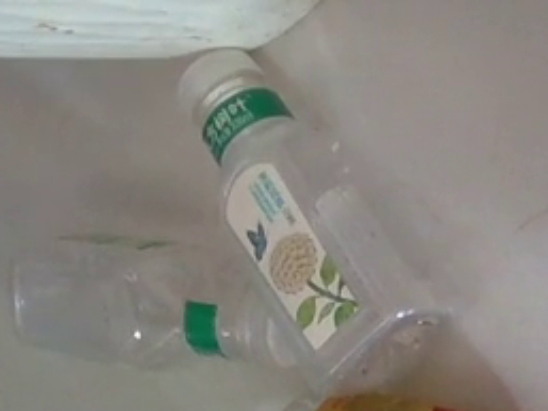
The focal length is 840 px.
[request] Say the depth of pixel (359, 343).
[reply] Approximately 29.8cm.
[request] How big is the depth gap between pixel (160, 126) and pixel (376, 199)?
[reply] Approximately 9.2cm.
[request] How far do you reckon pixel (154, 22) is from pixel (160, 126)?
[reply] Approximately 12.7cm.
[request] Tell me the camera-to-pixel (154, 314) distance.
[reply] Approximately 39.5cm.
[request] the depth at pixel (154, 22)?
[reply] Approximately 33.1cm.
